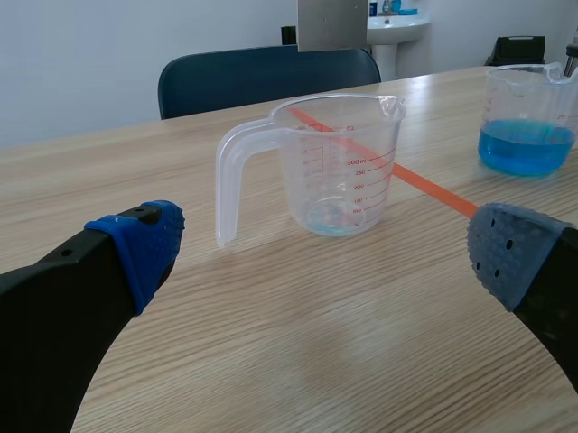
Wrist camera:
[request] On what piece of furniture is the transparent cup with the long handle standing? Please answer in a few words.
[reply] On a wooden table
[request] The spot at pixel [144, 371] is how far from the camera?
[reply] 18.1 centimeters
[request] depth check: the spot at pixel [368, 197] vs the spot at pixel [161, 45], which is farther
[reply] the spot at pixel [161, 45]
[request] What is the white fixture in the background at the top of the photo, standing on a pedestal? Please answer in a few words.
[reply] A sink
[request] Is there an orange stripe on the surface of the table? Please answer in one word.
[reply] Yes
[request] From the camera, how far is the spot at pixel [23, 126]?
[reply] 136.7 centimeters
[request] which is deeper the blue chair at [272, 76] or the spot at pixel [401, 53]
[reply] the spot at pixel [401, 53]
